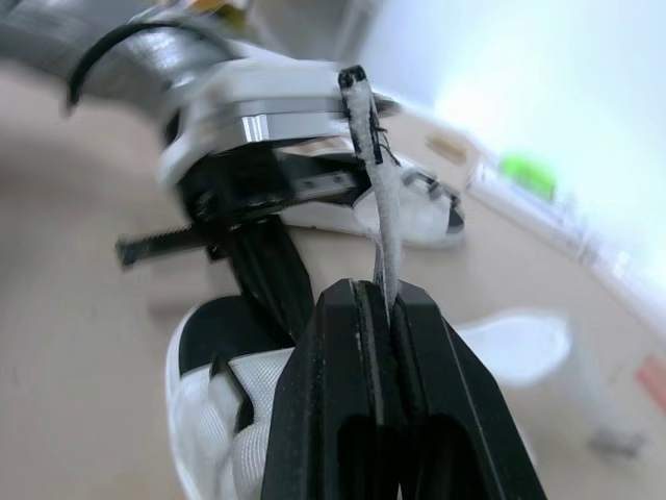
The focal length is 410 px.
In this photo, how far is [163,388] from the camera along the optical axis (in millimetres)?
175

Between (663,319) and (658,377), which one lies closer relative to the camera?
(658,377)

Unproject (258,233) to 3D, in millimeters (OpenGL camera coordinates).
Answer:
(-37, 9, -198)

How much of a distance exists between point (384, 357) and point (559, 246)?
59.8 cm

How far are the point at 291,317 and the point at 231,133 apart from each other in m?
0.080

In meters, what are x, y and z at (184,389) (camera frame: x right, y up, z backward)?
(-0.058, -0.053, -0.157)

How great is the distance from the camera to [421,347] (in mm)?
66

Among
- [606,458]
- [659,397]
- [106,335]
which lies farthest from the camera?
[659,397]

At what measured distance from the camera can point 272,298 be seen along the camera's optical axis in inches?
7.14

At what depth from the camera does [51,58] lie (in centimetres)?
21.0

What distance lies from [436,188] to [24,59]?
0.982ft

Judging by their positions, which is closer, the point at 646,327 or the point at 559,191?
the point at 646,327

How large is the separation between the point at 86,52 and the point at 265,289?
0.152 m

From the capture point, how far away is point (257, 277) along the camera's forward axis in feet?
0.609

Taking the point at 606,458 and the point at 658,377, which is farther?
the point at 658,377

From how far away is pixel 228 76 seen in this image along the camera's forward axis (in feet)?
0.478

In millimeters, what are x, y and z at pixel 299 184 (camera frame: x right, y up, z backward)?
(-18, 35, -212)

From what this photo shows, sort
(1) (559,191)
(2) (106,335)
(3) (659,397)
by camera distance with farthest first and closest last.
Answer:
(1) (559,191)
(3) (659,397)
(2) (106,335)

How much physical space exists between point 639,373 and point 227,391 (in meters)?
0.406

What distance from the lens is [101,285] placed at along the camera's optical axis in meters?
0.204

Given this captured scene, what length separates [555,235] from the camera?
0.579m

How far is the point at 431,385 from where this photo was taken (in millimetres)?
60
